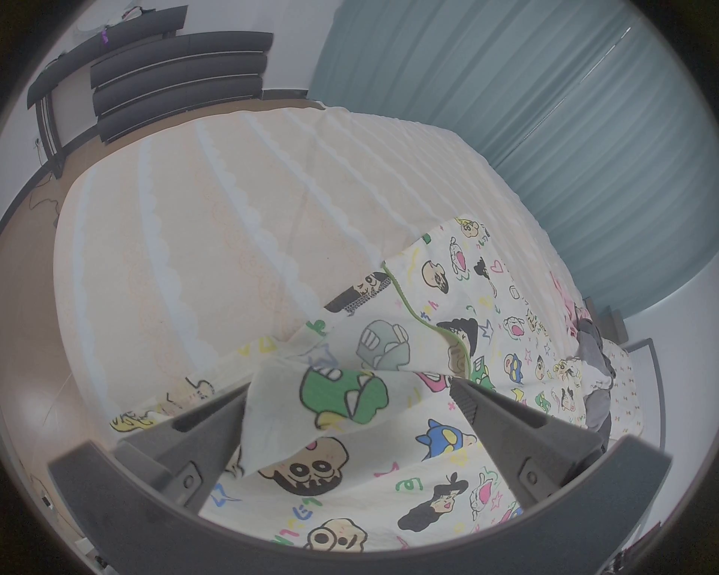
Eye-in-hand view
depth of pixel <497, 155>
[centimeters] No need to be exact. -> about 92 centimeters
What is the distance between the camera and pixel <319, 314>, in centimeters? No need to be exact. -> about 13 centimeters
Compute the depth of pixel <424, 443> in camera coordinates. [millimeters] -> about 114 millimeters
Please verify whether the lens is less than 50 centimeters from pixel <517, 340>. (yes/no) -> yes
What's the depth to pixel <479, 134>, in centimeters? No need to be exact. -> about 91 centimeters
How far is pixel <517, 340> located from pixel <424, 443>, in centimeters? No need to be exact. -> about 21 centimeters
